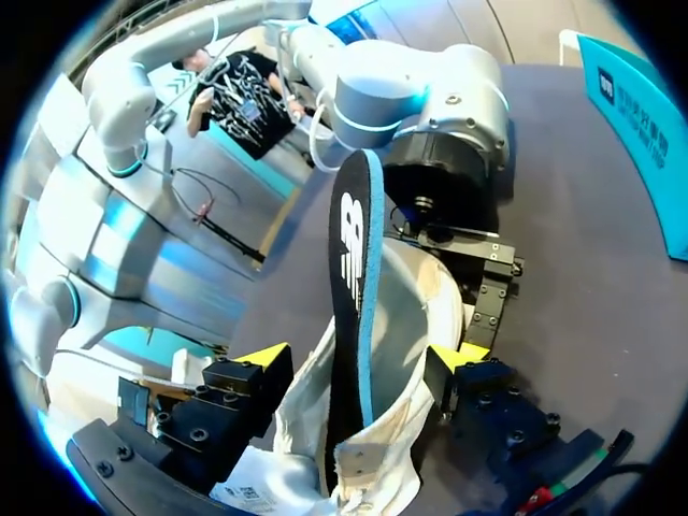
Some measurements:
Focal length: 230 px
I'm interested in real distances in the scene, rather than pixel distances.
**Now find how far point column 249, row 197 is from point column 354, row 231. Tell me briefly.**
approx 2.399 m

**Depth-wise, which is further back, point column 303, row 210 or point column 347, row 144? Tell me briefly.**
It's point column 303, row 210.

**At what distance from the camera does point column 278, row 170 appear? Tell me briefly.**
Its depth is about 1.218 m.

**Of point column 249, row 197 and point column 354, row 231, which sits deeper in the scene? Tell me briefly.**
Point column 249, row 197 is more distant.

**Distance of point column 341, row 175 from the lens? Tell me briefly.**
0.115 m, roughly.

